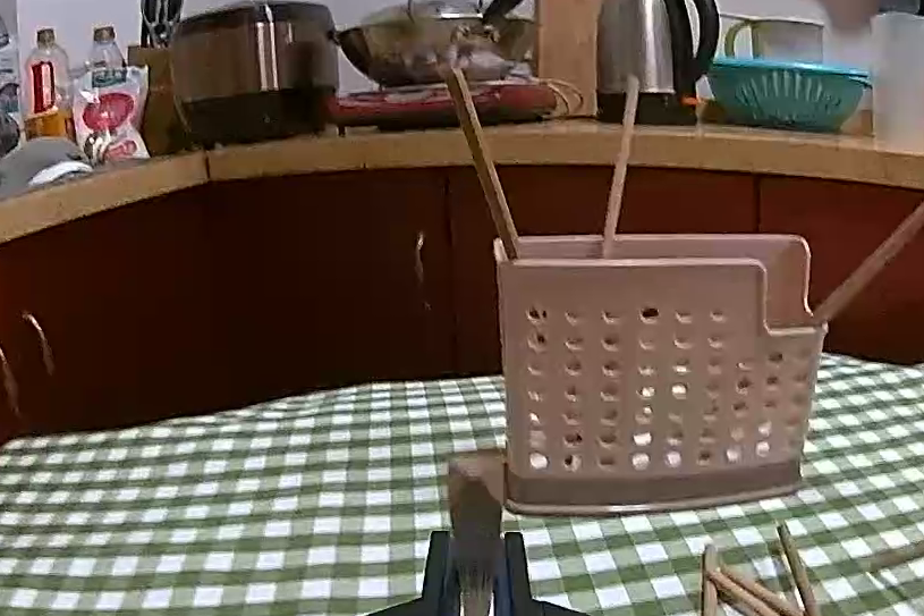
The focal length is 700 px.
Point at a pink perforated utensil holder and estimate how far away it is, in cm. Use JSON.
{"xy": [657, 370], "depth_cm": 35.7}
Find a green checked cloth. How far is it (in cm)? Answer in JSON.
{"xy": [166, 574], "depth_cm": 34.6}
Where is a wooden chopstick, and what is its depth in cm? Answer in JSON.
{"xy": [757, 610], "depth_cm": 29.5}
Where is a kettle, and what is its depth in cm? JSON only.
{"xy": [650, 42], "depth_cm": 87.8}
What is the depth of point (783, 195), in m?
0.716
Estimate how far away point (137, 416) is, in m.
0.811
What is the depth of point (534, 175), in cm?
78.9
